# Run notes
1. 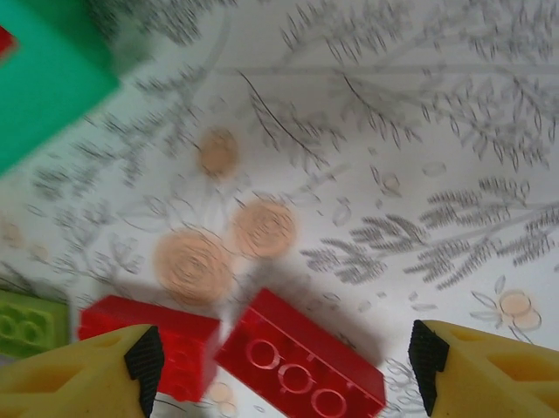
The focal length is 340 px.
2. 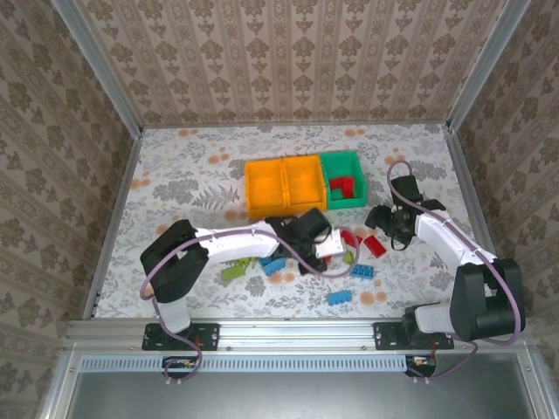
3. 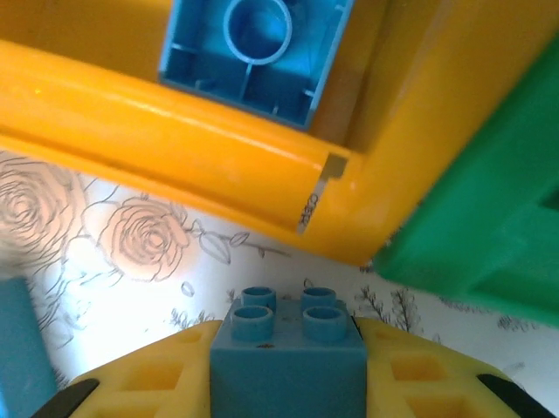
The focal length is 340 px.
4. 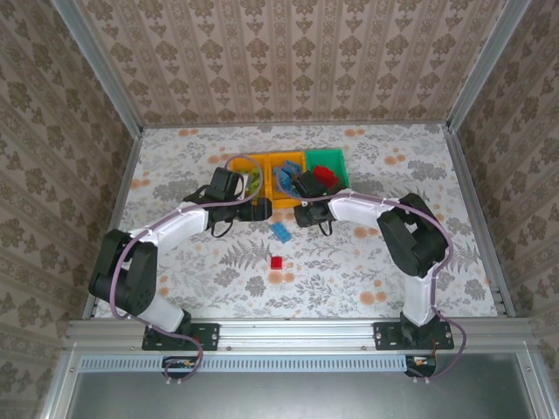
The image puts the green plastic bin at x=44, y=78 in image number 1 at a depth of 11 cm.
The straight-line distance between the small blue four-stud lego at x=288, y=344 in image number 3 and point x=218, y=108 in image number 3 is 5 cm.
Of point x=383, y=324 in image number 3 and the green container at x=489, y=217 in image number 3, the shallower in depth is the green container at x=489, y=217 in image number 3.
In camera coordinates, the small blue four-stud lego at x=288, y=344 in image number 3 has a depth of 7 cm.
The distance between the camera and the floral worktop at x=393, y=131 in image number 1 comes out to 13 cm.
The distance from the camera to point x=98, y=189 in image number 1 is 17 cm.
